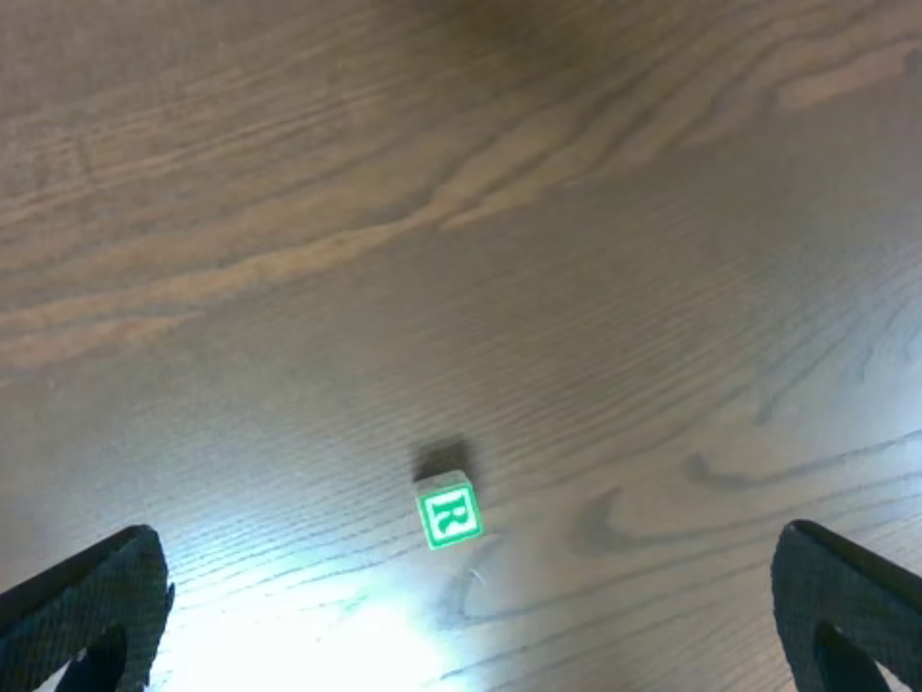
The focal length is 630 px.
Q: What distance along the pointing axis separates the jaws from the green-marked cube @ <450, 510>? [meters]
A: 0.194 meters forward.
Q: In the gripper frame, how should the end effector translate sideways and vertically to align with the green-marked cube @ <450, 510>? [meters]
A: 0.006 meters left and 0.148 meters down.
